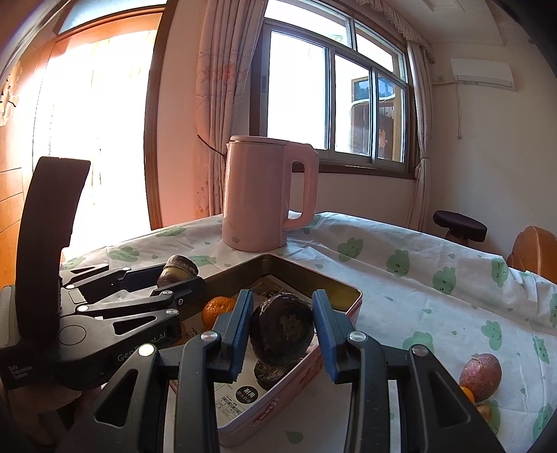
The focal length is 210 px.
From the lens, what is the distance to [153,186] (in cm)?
89.7

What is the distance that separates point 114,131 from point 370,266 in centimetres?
119.7

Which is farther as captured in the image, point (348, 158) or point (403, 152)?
point (403, 152)

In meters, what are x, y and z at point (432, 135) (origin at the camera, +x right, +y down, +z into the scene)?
(1.623, -1.118, 1.658)

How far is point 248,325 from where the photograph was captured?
0.312 feet

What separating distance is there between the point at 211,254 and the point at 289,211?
18.7 cm

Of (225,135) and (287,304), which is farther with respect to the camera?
(225,135)

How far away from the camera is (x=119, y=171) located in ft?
2.633

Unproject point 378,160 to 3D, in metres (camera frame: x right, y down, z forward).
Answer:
(0.880, -0.714, 1.678)

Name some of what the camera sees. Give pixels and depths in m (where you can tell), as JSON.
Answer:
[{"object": "purple fruit", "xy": [480, 371]}, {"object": "dark round fruit", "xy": [282, 329], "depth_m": 0.101}]

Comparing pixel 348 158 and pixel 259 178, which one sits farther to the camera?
pixel 348 158

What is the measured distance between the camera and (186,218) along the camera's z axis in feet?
3.358

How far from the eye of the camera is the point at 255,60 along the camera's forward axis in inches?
34.11

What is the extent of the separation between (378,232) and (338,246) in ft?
0.267

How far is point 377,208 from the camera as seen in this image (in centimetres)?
174.9

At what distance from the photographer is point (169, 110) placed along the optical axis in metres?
0.781

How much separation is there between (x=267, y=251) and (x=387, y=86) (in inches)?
85.83

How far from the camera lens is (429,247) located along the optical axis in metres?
0.316
